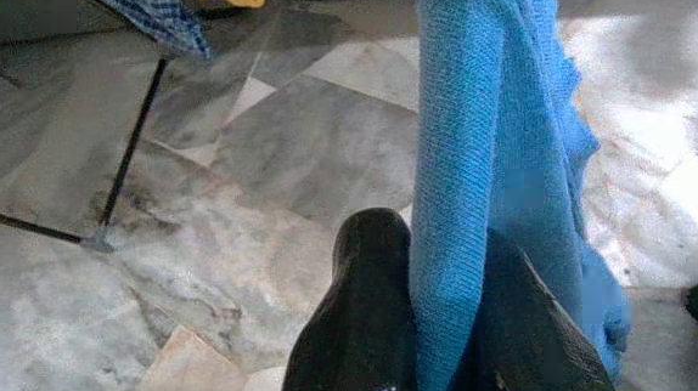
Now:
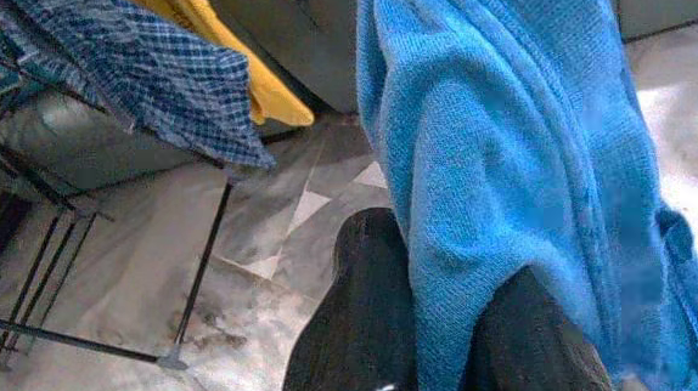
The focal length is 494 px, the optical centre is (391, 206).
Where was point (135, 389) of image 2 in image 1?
[55, 268]
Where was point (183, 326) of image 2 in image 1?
[108, 208]
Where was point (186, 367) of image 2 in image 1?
[113, 250]
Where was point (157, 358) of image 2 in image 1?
[80, 239]
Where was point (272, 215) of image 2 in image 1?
[212, 99]
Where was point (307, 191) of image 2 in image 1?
[251, 78]
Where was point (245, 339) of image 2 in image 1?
[178, 226]
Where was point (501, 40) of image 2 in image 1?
moved
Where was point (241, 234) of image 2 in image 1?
[175, 117]
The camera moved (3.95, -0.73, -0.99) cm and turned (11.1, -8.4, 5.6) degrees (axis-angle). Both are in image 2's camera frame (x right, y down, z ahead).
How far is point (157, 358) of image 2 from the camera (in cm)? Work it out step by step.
In image 1: (80, 239)
Lens distortion: small
With the camera's turn undone = (80, 239) rotated by (-11.1, 8.4, -5.6) degrees = (173, 357)
Parallax in x = 173 - 157 = 16 px
Pixels from centre = 173 - 391 = -218 px
Depth = (focal length * move right - pixels from centre * move ahead) / parallax = (494 * 3.95 - (-218) * (-0.99)) / 16 = (1951.3 - 215.82) / 16 = 1735.48 / 16 = 108.5 cm
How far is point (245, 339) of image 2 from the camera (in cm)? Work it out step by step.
In image 1: (178, 226)
Lens distortion: small
With the camera's turn undone = (178, 226) rotated by (-11.1, 8.4, -5.6) degrees = (262, 337)
Parallax in x = 262 - 245 = 17 px
Pixels from centre = 262 - 391 = -129 px
Depth = (focal length * move right - pixels from centre * move ahead) / parallax = (494 * 3.95 - (-129) * (-0.99)) / 17 = (1951.3 - 127.71) / 17 = 1823.59 / 17 = 107.3 cm
